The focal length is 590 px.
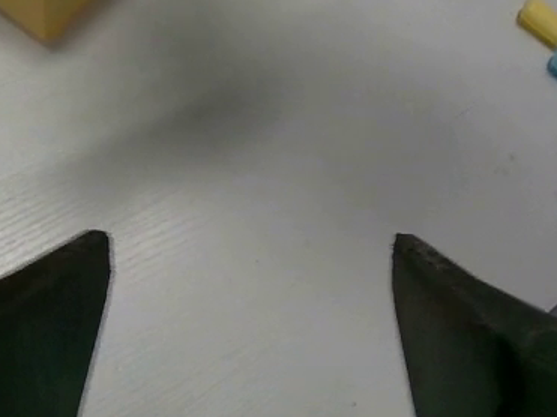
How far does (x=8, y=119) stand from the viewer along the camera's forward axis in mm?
340

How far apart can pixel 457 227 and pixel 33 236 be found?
0.283 meters

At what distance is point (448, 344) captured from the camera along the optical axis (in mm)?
101

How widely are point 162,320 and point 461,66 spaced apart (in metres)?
0.308

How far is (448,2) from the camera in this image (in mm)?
487

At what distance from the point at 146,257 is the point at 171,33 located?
15.4 centimetres

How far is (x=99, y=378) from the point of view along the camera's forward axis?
320 mm

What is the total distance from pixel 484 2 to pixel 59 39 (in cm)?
35.2

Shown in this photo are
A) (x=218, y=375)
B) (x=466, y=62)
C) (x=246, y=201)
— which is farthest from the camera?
(x=466, y=62)

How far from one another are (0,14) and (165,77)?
0.107 metres

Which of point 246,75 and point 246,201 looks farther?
point 246,75

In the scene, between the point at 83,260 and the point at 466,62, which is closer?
the point at 83,260

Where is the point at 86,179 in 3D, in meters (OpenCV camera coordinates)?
(-0.114, -0.017, 0.346)

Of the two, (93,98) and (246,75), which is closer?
(93,98)

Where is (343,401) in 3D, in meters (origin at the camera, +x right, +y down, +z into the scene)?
(0.039, 0.117, 0.363)

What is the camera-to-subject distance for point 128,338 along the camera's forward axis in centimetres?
33.1

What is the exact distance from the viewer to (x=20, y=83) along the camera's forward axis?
0.347m

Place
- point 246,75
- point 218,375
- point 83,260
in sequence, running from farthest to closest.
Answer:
point 246,75, point 218,375, point 83,260

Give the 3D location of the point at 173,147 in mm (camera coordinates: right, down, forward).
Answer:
(-66, -38, 369)

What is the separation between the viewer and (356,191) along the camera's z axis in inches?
15.99

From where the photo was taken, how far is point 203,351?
0.343 m

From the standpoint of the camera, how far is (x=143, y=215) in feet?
1.154

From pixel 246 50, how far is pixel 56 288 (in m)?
0.321
